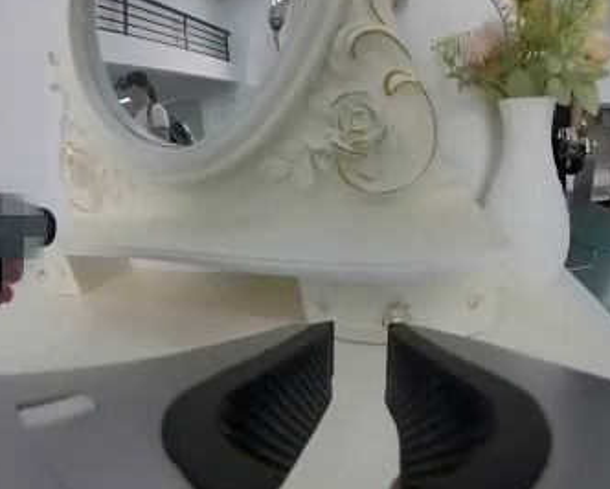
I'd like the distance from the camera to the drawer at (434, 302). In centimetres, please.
Roughly 21.3 cm.
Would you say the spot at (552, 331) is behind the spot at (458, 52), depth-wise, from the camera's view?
no
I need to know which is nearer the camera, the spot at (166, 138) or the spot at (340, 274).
The spot at (340, 274) is nearer the lens.
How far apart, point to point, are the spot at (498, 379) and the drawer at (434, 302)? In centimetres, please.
Somewhere around 15.7 cm.
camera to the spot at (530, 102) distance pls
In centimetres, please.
17.8 cm or so.
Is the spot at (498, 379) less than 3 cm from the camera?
no
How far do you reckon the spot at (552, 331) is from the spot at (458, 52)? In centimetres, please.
It's about 28.9 cm.
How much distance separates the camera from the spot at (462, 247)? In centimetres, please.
It's roughly 19.4 cm from the lens.
